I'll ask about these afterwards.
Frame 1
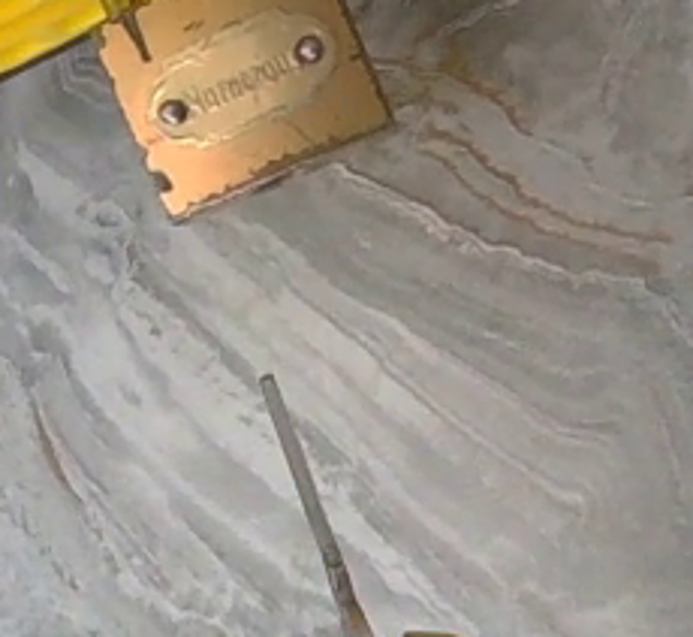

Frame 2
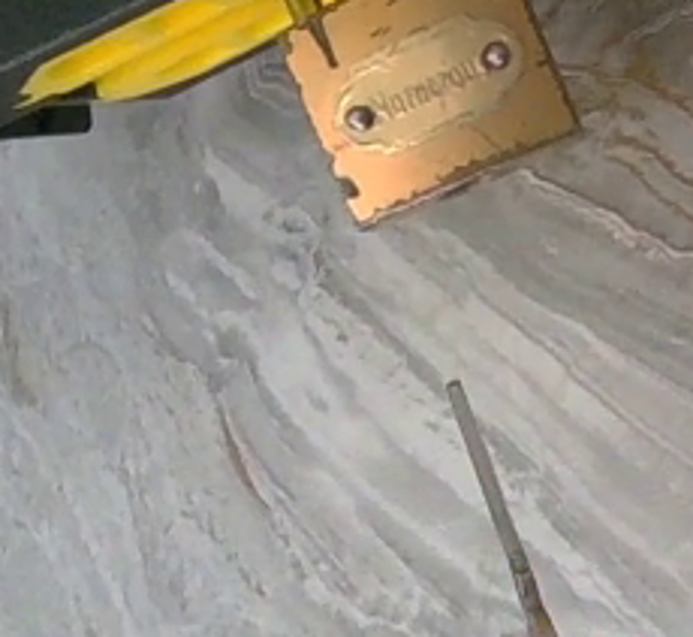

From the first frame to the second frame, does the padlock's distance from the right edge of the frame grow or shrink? Shrink
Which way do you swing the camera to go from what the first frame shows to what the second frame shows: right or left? Left
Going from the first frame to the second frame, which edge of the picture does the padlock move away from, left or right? Left
